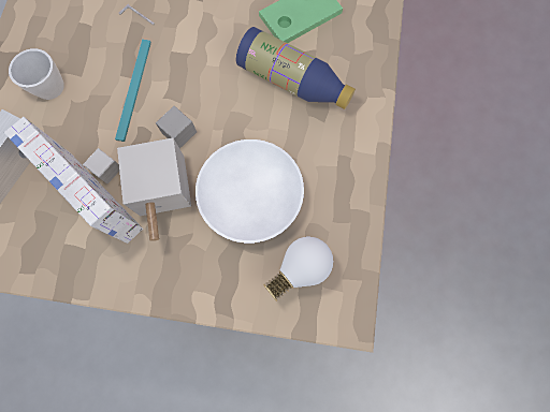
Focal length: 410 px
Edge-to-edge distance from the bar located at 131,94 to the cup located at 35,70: 9.0 cm
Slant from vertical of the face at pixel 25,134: 90 degrees
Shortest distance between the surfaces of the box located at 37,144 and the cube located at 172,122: 10.6 cm
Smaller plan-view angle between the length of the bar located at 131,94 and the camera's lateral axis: 81 degrees
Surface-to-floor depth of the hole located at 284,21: 1.0 cm
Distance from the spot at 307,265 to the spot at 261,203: 11.5 cm
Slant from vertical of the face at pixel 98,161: 90 degrees
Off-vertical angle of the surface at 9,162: 0 degrees
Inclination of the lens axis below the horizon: 75 degrees
